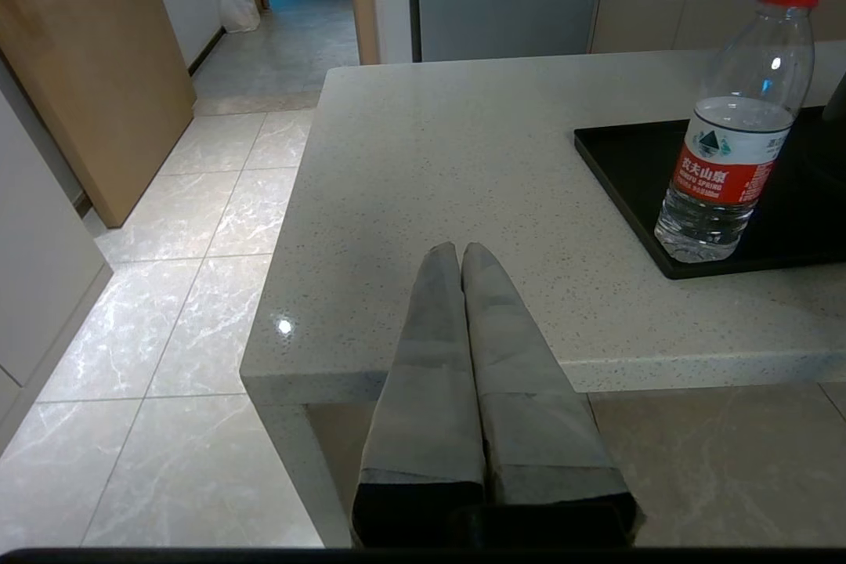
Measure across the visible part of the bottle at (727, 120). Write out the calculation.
True span ~ 6.5 cm
Opposite edges: (696, 106), (780, 145)
Span in the image = sqrt((780 - 696)**2 + (145 - 106)**2) = 93 px
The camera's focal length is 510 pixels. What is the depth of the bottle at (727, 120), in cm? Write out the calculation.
Distance from the camera = focal length * true span / span in the image = 510 * 6.5 / 93 = 35.6 cm
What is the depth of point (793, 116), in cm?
36.3
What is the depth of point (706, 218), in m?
0.416
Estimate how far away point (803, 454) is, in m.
1.148
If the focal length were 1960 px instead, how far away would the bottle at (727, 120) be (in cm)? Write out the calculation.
Distance from the camera = focal length * true span / span in the image = 1960 * 6.5 / 93 = 137.0 cm
